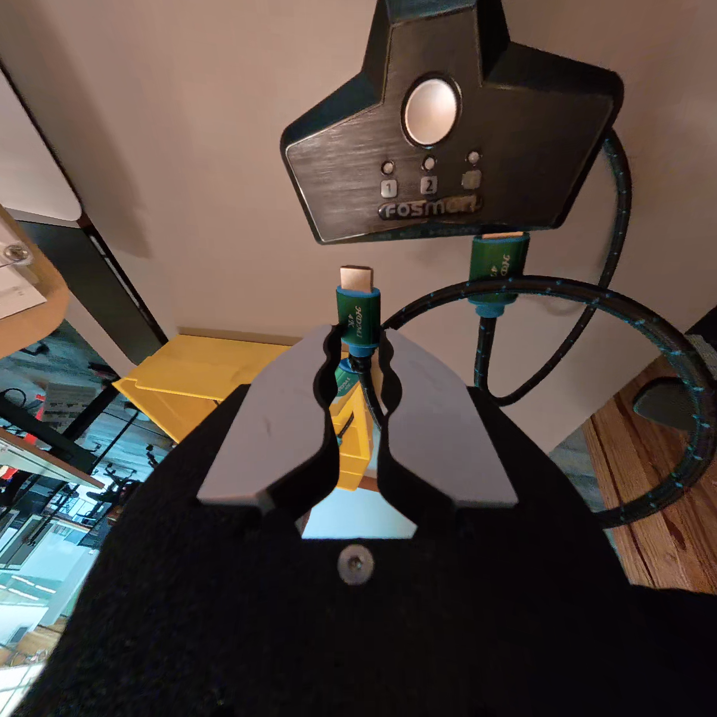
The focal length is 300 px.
spatial distance the spot at pixel 53,187 to the green HDMI plug at 357,316 (m) ... 0.368
less depth (the green HDMI plug at 357,316 vs the switch at 446,155) ... switch
estimated depth of the spot at pixel 698,557 (m) ... 0.541
camera range to the spot at pixel 662,154 (m) ... 0.181
